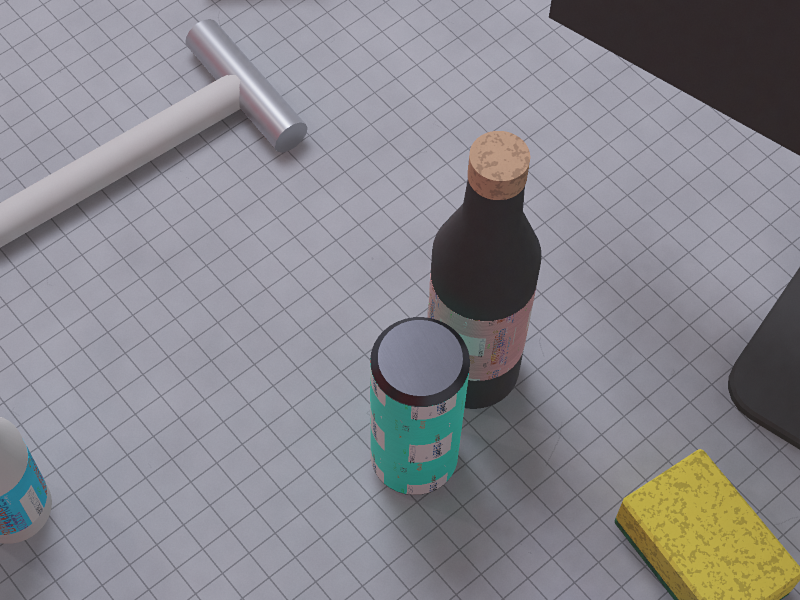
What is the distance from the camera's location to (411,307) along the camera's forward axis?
0.939m

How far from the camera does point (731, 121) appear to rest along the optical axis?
101.4cm

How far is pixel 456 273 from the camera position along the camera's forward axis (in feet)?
2.557

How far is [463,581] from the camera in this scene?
2.792ft

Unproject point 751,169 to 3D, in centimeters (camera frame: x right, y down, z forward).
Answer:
(23.9, -8.9, 99.5)

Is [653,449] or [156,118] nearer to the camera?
[653,449]

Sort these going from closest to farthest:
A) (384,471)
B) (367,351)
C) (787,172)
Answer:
(384,471) < (367,351) < (787,172)

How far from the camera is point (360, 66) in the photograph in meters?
1.032

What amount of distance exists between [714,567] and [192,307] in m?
0.361

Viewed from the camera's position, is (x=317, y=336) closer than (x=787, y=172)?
Yes

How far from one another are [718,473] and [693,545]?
4.8 centimetres

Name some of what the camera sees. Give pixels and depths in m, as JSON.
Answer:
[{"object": "can", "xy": [417, 404], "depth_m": 0.762}, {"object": "hammer", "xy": [163, 132], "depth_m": 0.974}]

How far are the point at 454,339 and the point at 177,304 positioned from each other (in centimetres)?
23.5

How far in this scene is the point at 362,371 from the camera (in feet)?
3.005

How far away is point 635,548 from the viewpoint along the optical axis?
859 millimetres

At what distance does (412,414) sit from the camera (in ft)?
2.532

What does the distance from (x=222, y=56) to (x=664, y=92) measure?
30.9 centimetres

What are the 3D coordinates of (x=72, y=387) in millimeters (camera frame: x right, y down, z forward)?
(-203, 54, 907)
